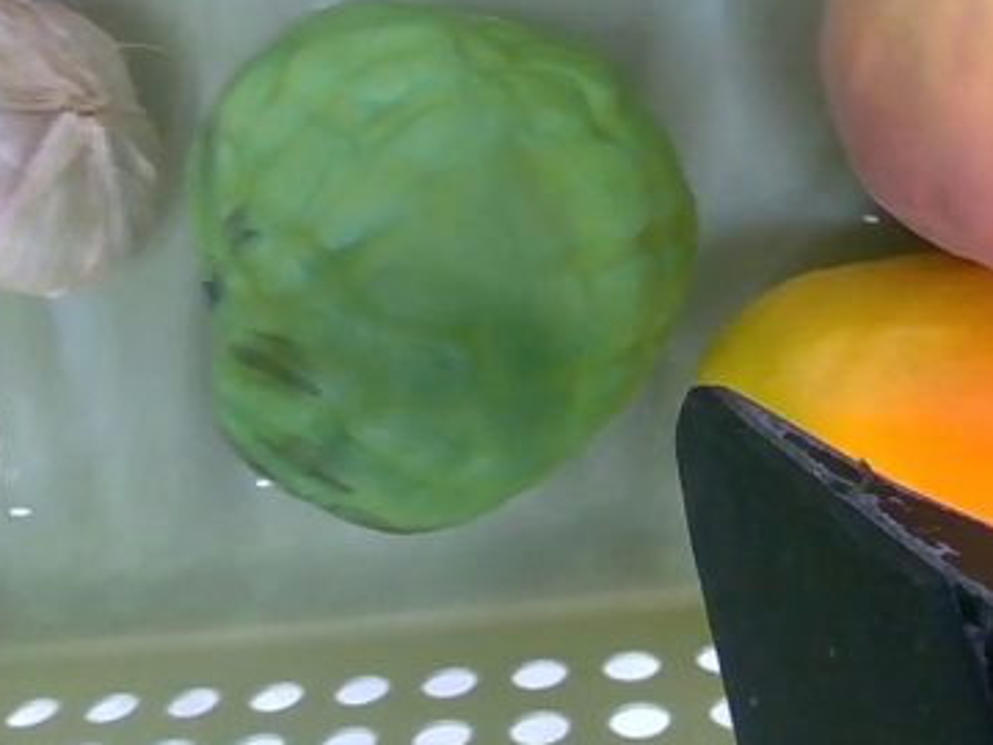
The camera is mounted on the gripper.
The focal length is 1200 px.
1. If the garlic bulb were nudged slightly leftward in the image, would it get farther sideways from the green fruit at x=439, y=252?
Yes.
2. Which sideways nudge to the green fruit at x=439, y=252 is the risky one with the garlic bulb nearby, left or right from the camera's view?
Left.
